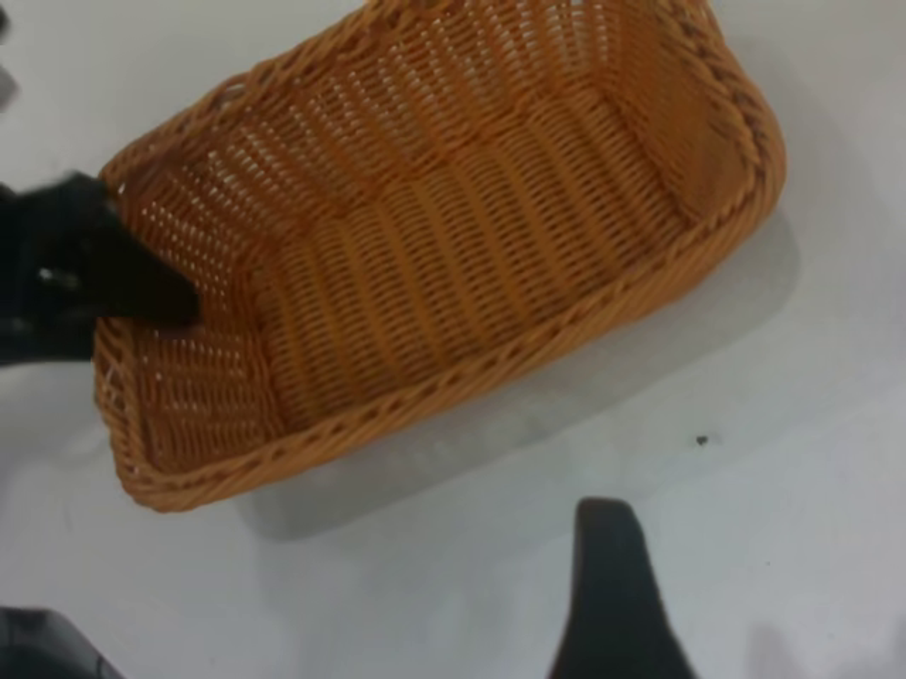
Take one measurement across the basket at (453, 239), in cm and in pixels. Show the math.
Real span ≈ 27.2 cm
Edges: (95, 341), (735, 59)
Span in pixels = sqrt((735 - 95)^2 + (341 - 59)^2) = 699 px
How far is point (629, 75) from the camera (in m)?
0.40
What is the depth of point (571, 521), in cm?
37.2
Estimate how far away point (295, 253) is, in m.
0.46
